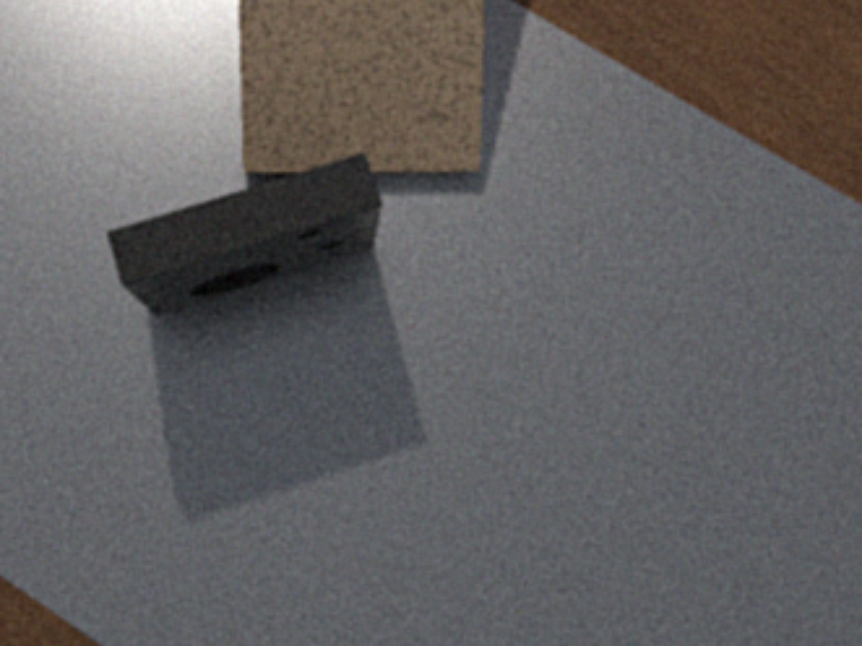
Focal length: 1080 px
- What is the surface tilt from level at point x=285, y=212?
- about 0 degrees
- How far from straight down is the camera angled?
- about 10 degrees
